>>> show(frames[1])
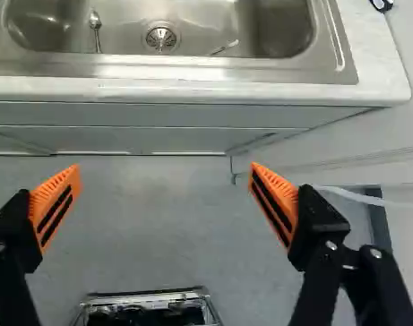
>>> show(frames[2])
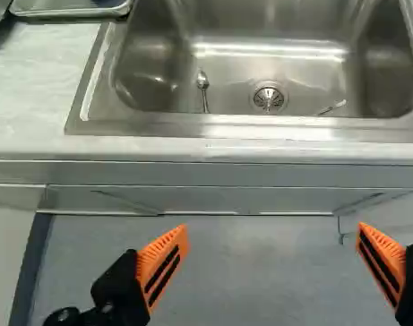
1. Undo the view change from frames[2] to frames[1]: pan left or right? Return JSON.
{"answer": "left"}
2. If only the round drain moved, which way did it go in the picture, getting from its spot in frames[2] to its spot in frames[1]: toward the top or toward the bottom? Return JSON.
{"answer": "toward the top"}
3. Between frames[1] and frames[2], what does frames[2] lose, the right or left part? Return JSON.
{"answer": "right"}
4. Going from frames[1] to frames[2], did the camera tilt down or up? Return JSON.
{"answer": "up"}
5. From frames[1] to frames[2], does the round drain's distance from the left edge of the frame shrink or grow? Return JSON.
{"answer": "grow"}
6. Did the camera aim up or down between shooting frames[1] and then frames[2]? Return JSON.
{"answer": "up"}
